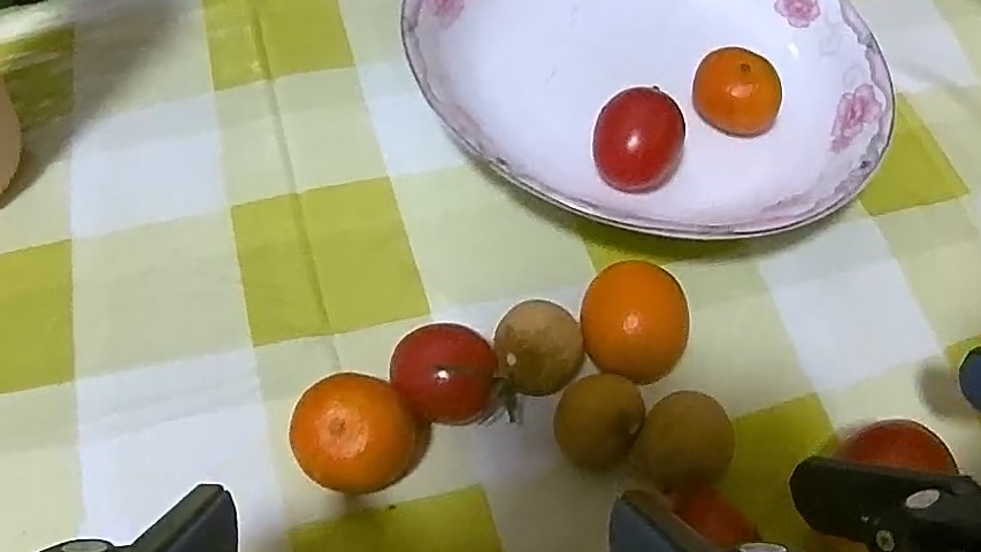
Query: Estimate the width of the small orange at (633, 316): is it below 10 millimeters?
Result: No
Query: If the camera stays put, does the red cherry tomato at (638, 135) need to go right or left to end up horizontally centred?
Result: Left
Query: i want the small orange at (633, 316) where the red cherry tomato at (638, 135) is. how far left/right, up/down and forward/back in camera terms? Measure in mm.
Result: 9 millimeters right, then 57 millimeters up, then 27 millimeters forward
